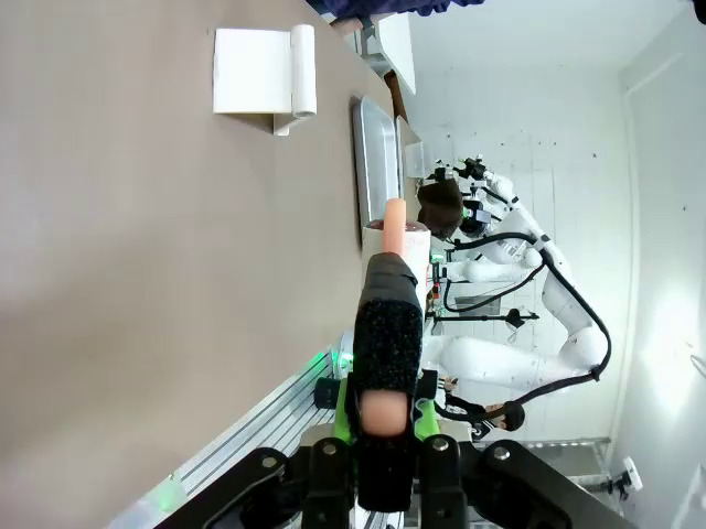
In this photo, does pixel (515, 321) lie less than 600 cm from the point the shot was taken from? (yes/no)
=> Yes.
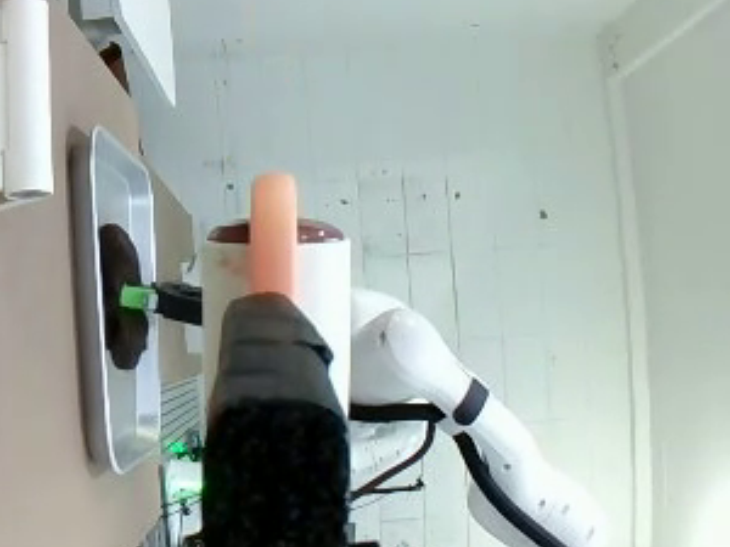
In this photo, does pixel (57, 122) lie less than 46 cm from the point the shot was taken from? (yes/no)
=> No.
